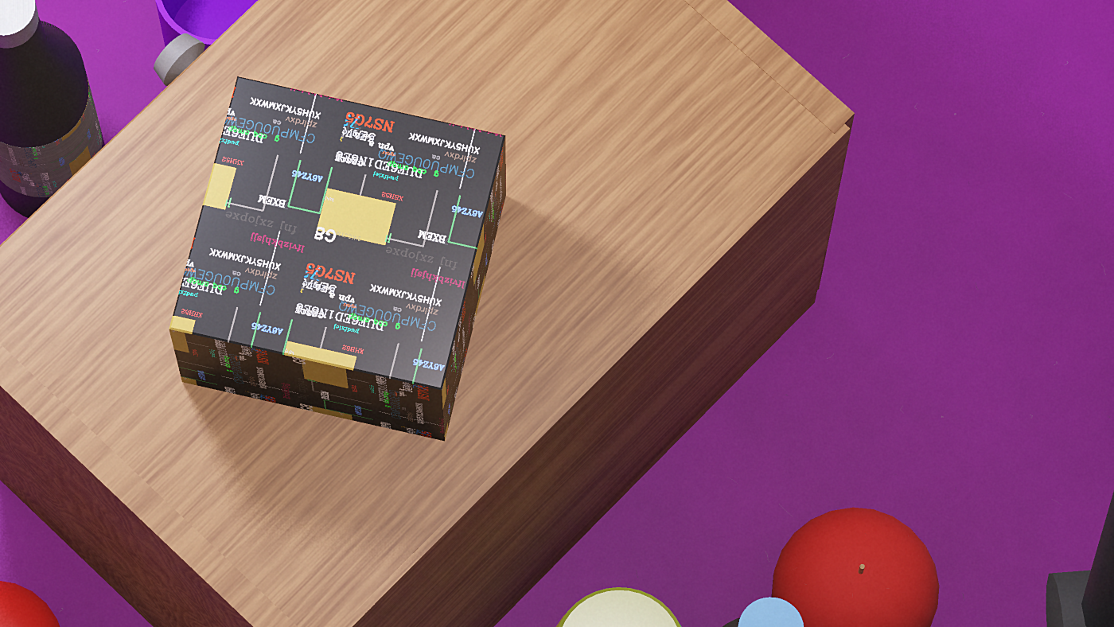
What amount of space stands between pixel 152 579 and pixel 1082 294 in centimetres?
52.3

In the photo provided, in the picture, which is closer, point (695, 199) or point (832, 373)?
point (695, 199)

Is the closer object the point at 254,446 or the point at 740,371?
the point at 254,446

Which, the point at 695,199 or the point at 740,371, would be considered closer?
the point at 695,199

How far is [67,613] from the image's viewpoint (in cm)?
229.3

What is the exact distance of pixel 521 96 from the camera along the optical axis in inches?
82.62

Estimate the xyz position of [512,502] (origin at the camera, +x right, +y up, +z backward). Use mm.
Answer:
(-21, -88, -2104)

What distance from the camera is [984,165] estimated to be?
237.0cm

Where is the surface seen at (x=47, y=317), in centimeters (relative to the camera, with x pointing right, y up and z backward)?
(-23.3, -0.2, -206.4)

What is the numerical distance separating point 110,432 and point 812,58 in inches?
20.29

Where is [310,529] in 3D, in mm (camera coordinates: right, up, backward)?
(-111, -97, -2034)

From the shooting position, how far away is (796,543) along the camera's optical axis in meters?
2.245

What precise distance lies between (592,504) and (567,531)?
18 mm

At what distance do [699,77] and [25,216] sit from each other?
0.433m

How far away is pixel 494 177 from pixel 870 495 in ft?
1.306

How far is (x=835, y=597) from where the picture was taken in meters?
2.221

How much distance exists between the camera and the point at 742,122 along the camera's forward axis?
6.875ft

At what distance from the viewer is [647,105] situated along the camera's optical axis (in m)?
2.098

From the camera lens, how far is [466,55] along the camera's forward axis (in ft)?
6.905

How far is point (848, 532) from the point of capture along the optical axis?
7.328 ft
